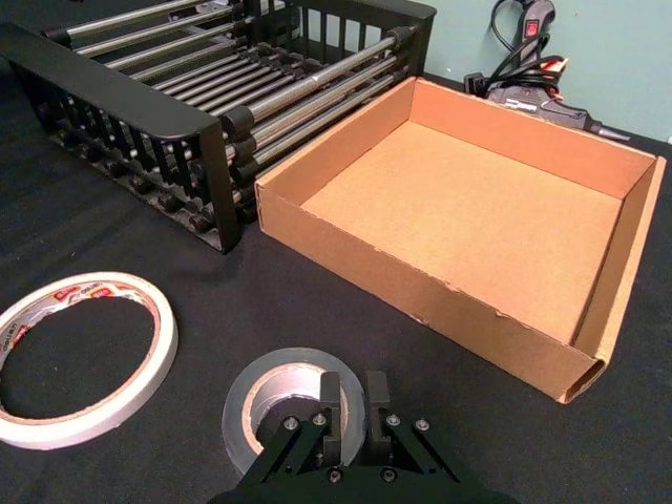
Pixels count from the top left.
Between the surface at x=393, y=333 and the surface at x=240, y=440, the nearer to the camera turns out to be the surface at x=240, y=440.
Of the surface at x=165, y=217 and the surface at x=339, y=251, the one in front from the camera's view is the surface at x=339, y=251.
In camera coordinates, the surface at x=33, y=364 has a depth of 20 centimeters.
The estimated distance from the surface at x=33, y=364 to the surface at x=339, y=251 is 17 centimeters.
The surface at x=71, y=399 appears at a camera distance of 19 centimeters.
